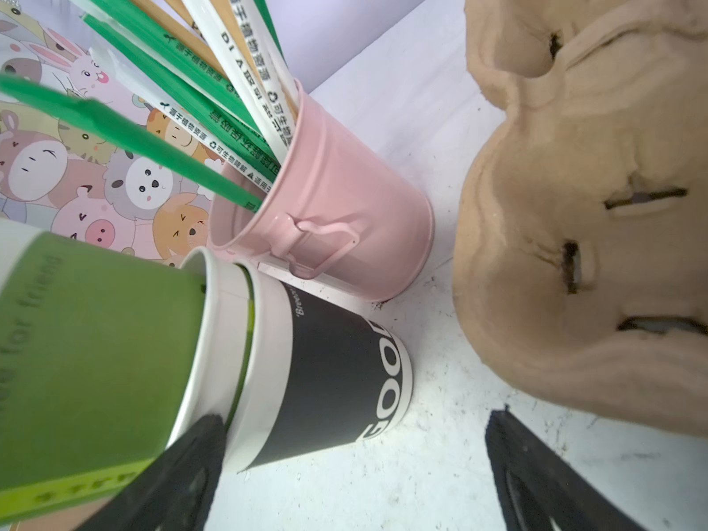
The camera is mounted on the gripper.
Q: Range to the spot at pixel (x=71, y=493)? (Unit: centimetres) No need to be exact. Answer in JSON.
A: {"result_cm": 8}
Q: The spot at pixel (x=255, y=301) nearer to the lens than the spot at pixel (x=383, y=190)? Answer in JSON.
A: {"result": true}
Q: Tell me the distance from the camera to the spot at pixel (x=395, y=271). (Unit: centimetres) No need to be exact. Answer in JSON.
A: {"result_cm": 19}
Q: Let me check the distance from the spot at pixel (x=71, y=493) to the spot at pixel (x=109, y=398). (Unit: centimetres) No need to be exact. Answer in JSON.
A: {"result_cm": 2}
